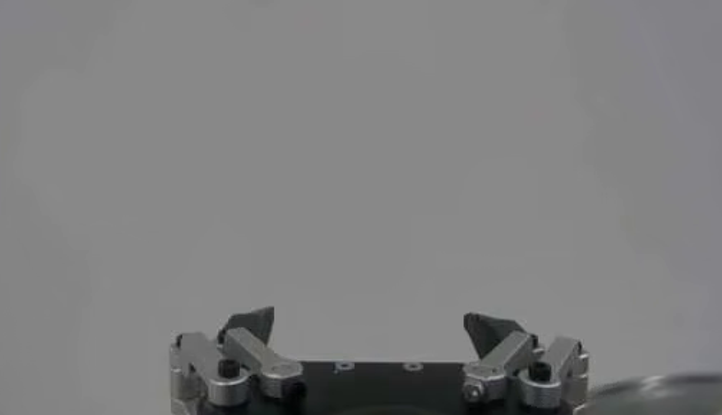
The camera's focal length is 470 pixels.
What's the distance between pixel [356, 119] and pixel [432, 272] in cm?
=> 16.8cm
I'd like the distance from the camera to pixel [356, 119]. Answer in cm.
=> 46.5cm
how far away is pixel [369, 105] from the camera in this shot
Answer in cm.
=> 46.4cm
